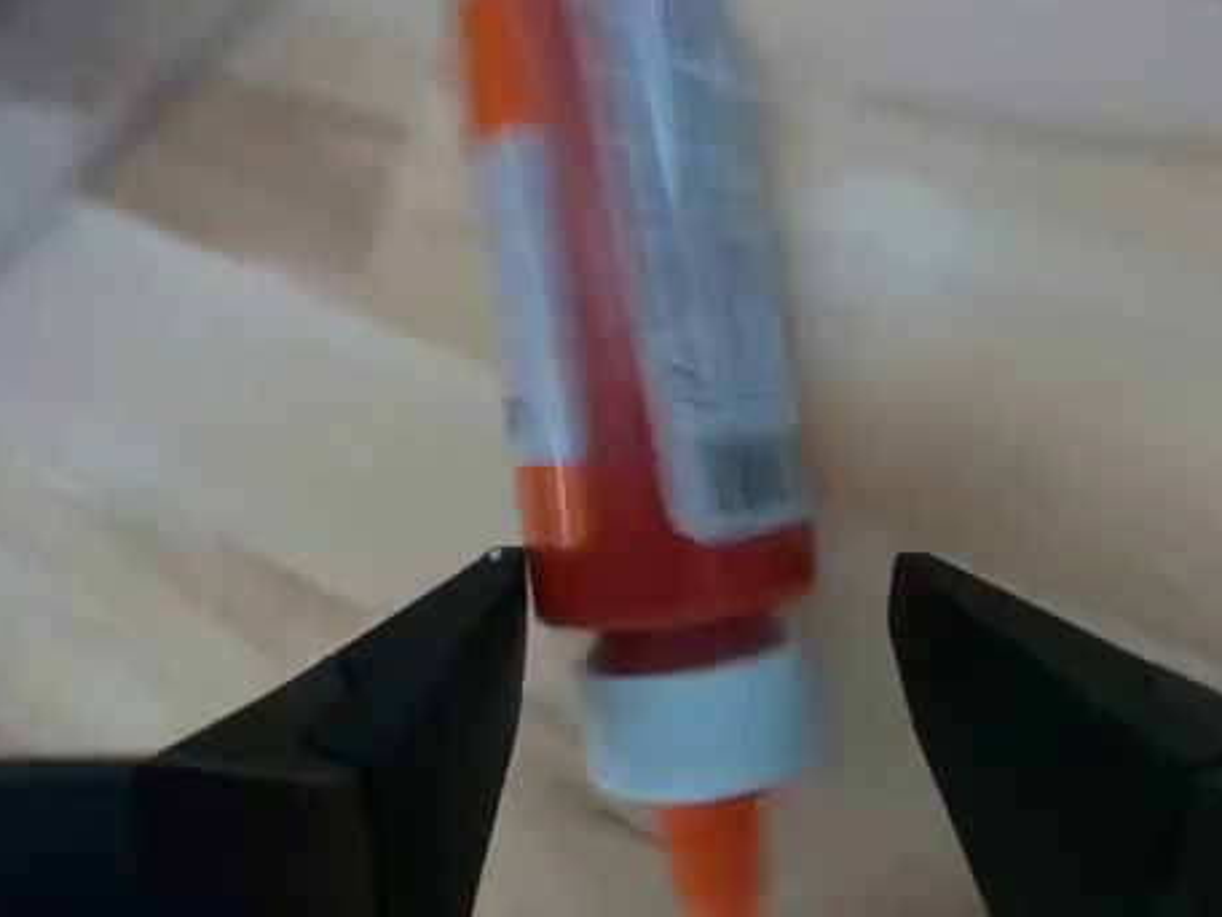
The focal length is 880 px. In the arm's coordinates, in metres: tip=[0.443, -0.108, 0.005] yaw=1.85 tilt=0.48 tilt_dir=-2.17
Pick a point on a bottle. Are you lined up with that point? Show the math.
Bottle: at (649, 411)
Where the gripper would land: (718, 587)
Offset right in the picture ≈ -0.005 m
Offset up in the picture ≈ 0.021 m
Picture right, in the arm's axes = (cos(yaw), sin(yaw)) = (cos(1.85), sin(1.85)) = (-0.276, 0.961)
Picture up, in the arm's axes = (-sin(yaw), cos(yaw)) = (-0.961, -0.276)
Move = offset right * picture right + offset up * picture up = -0.005 * (-0.276, 0.961) + 0.021 * (-0.961, -0.276) = (-0.019, -0.011) m
New position = tip + move = (0.443, -0.108) + (-0.019, -0.011) = (0.424, -0.119) m
Distance to move = sqrt((-0.019)^2 + (-0.011)^2) = 0.022 m
Lined up (within 0.02 m)? 0.022 >= 0.02, so no
